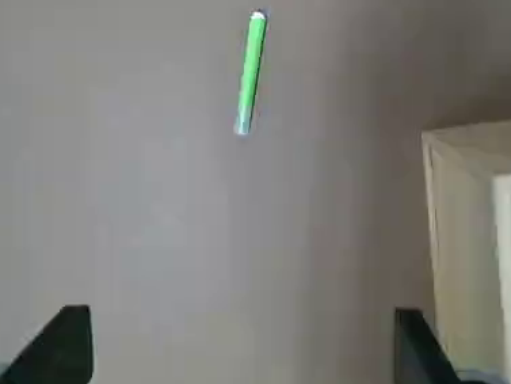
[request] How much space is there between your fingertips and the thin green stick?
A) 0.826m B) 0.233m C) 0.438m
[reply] C) 0.438m
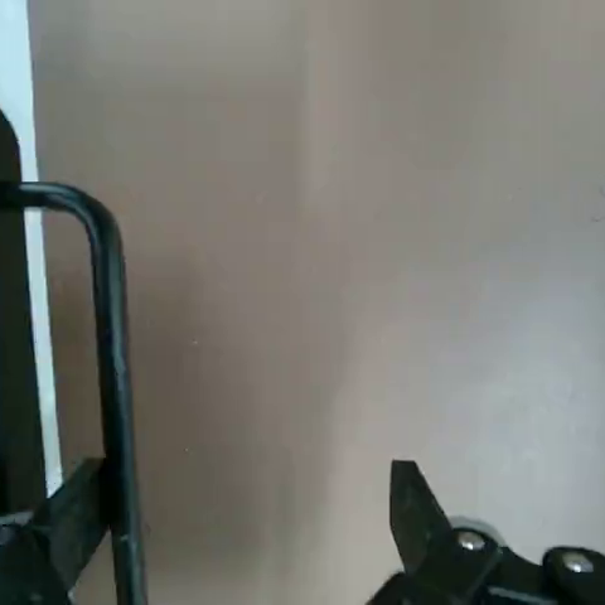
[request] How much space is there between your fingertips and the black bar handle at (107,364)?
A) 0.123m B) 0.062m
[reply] B) 0.062m
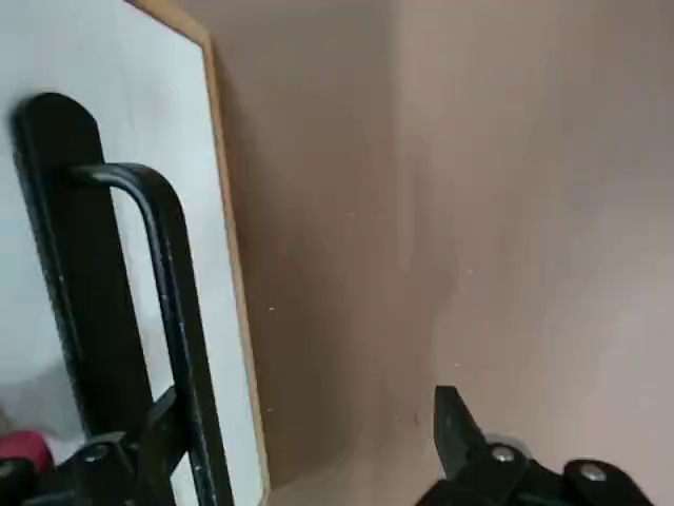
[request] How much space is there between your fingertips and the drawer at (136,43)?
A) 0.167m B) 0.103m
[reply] A) 0.167m
